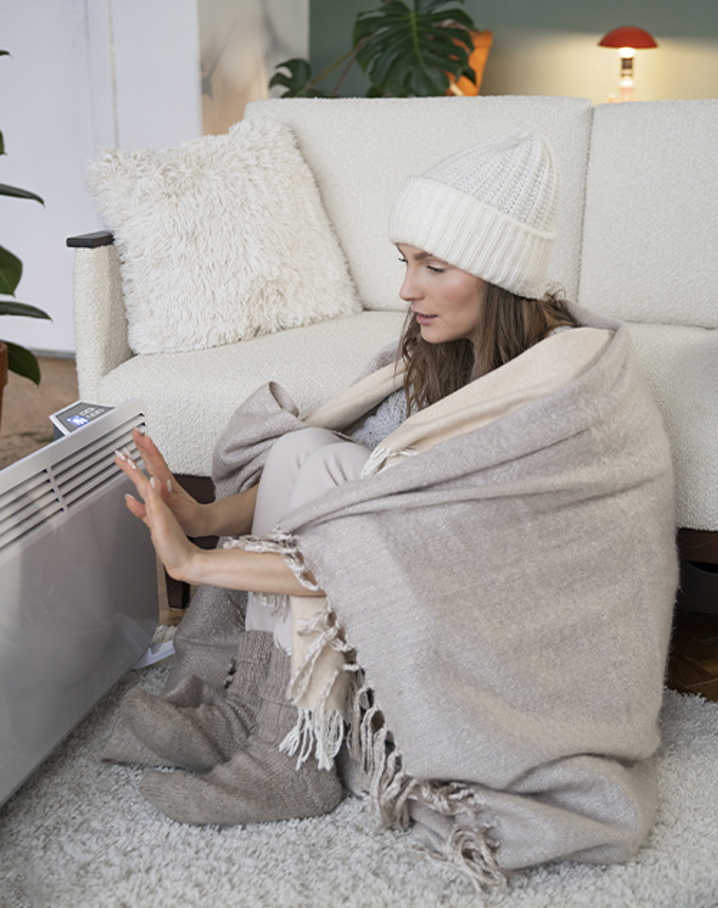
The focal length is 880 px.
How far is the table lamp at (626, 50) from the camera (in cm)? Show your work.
Edges: (605, 34), (631, 99)
Actual size ≈ 33.5 cm
Apparent size = √((631 - 605)² + (99 - 34)²) = 70 px
Depth = focal length × actual size / apparent size = 880 × 33.5 / 70 = 421.1 cm
